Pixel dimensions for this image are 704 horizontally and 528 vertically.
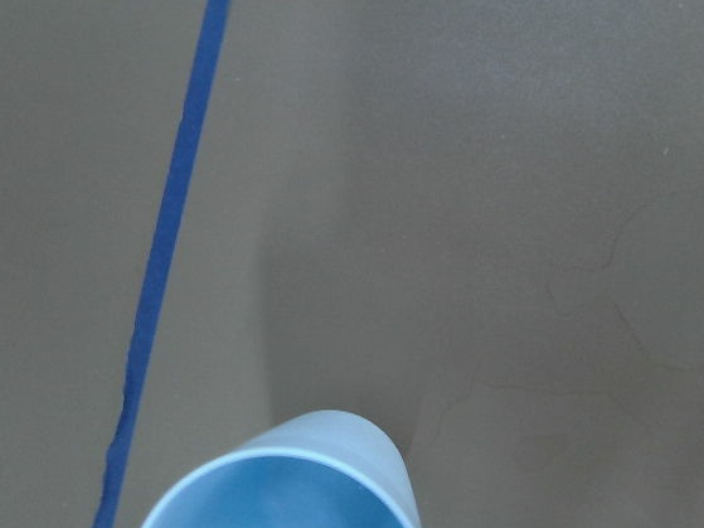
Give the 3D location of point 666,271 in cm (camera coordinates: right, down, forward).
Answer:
(11.8, 0.3, 21.4)

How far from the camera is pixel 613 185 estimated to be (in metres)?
0.216

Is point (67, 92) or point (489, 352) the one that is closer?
point (489, 352)

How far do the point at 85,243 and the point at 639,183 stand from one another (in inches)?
8.85

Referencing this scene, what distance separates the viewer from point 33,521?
261mm

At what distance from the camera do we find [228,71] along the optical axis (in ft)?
0.776

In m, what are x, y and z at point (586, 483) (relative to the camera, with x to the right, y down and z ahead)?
(0.091, 0.085, 0.223)

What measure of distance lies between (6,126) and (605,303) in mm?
257

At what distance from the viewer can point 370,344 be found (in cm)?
23.3

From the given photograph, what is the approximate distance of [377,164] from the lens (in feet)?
0.752

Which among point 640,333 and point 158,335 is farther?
point 158,335

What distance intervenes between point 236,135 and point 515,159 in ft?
0.366

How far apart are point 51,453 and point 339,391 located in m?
0.132

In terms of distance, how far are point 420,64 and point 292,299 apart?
0.105 meters

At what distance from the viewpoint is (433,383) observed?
230mm

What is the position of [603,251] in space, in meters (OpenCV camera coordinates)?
(0.096, -0.005, 0.217)

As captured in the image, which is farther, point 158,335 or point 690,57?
point 158,335

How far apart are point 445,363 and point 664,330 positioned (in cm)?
8.3

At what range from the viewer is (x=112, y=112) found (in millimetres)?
245

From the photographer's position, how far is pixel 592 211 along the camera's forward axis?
217 millimetres

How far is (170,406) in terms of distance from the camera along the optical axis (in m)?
0.248
